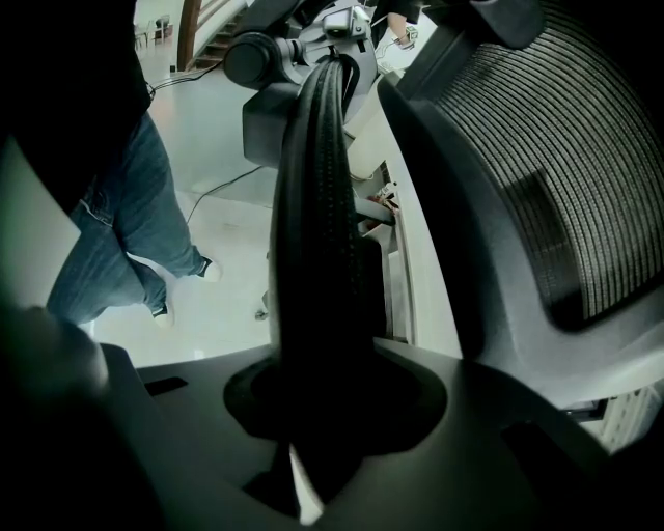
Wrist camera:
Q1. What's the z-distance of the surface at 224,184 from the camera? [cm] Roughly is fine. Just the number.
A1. 70

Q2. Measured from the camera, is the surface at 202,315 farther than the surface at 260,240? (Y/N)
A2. N

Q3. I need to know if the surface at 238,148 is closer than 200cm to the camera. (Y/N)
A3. Y

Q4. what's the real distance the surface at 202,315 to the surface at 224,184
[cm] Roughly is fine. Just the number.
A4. 77

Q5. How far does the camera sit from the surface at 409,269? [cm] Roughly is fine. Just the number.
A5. 58

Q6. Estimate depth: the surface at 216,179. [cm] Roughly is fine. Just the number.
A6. 67

